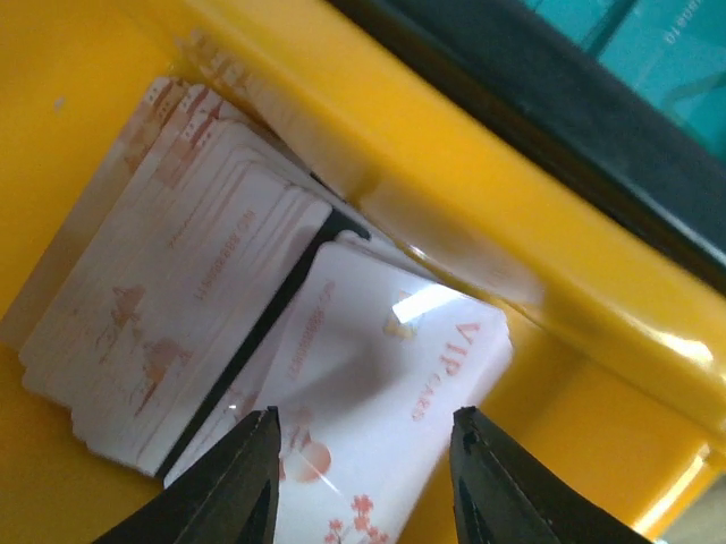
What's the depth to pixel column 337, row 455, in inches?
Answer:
around 4.7in
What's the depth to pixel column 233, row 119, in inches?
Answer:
around 4.1in
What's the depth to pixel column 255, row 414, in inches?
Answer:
around 3.5in
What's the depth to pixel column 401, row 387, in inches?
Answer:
around 4.6in
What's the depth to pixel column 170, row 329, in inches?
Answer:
around 4.4in
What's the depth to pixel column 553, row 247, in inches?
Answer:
around 2.0in
